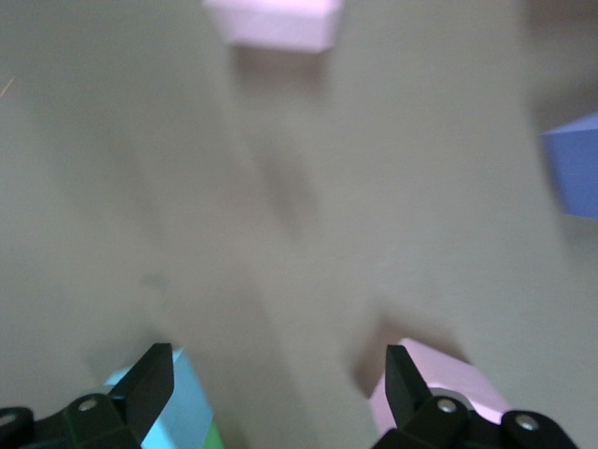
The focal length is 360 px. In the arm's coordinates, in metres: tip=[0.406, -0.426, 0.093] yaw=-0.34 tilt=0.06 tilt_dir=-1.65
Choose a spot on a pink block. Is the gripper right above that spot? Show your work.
Pink block: at (295, 25)
Where the gripper would land: (285, 293)
Offset right in the picture ≈ 0.011 m
Offset up in the picture ≈ 0.167 m
Picture right, in the arm's axes = (cos(yaw), sin(yaw)) = (cos(-0.34), sin(-0.34)) = (0.943, -0.333)
Picture up, in the arm's axes = (-sin(yaw), cos(yaw)) = (0.333, 0.943)
Move = offset right × picture right + offset up × picture up = 0.011 × (0.943, -0.333) + 0.167 × (0.333, 0.943) = (0.066, 0.154) m
Target = tip + move = (0.406, -0.426) + (0.066, 0.154) = (0.472, -0.272) m
Distance to move = √(0.066² + 0.154²) = 0.168 m
Lined up (within 0.02 m)? 0.168 ≥ 0.02, so no
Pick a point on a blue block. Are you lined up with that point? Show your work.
Blue block: at (572, 144)
Where the gripper would land: (285, 293)
Offset right in the picture ≈ 0.182 m
Offset up in the picture ≈ 0.100 m
Picture right, in the arm's axes = (cos(yaw), sin(yaw)) = (cos(-0.34), sin(-0.34)) = (0.943, -0.333)
Picture up, in the arm's axes = (-sin(yaw), cos(yaw)) = (0.333, 0.943)
Move = offset right × picture right + offset up × picture up = 0.182 × (0.943, -0.333) + 0.100 × (0.333, 0.943) = (0.205, 0.034) m
Target = tip + move = (0.406, -0.426) + (0.205, 0.034) = (0.611, -0.392) m
Distance to move = √(0.205² + 0.034²) = 0.208 m
Lined up (within 0.02 m)? 0.208 ≥ 0.02, so no
